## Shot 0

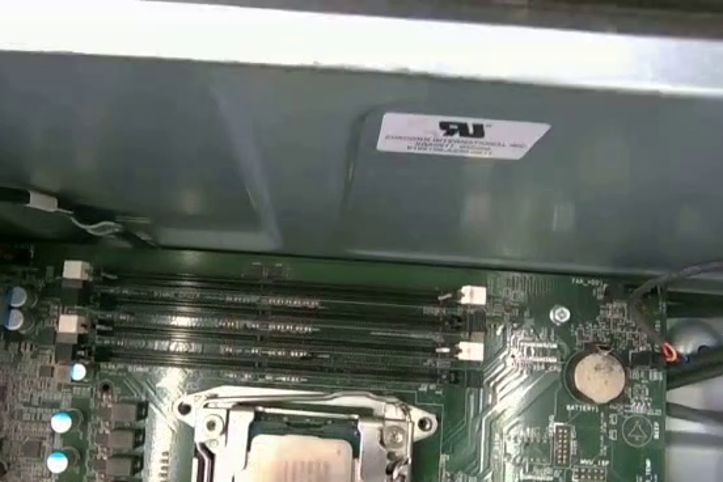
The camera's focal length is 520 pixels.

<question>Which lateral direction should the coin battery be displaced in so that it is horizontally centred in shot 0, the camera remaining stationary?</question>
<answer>Left.</answer>
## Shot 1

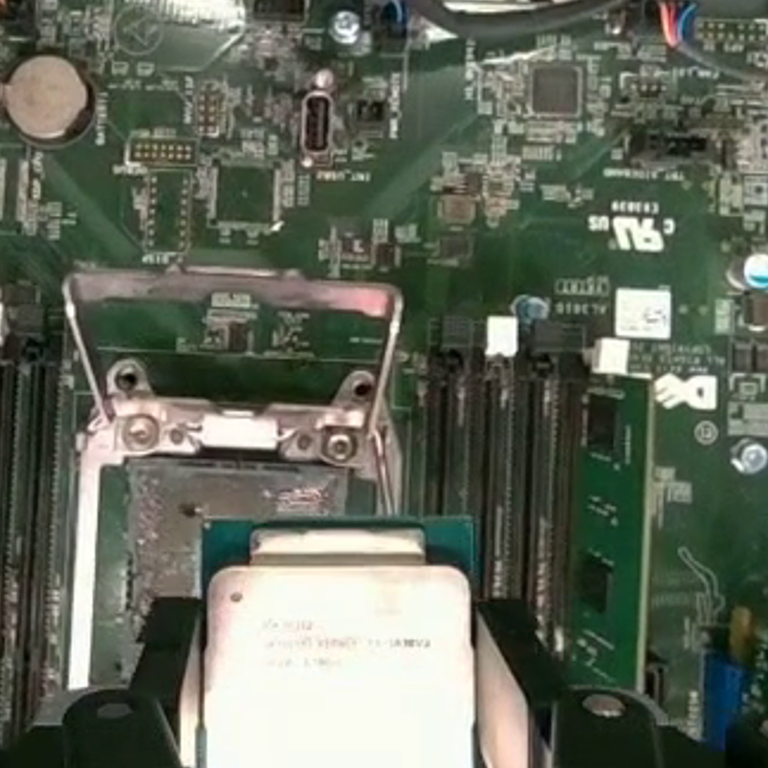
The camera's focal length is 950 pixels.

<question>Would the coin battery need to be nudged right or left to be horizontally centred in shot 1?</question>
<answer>Right.</answer>
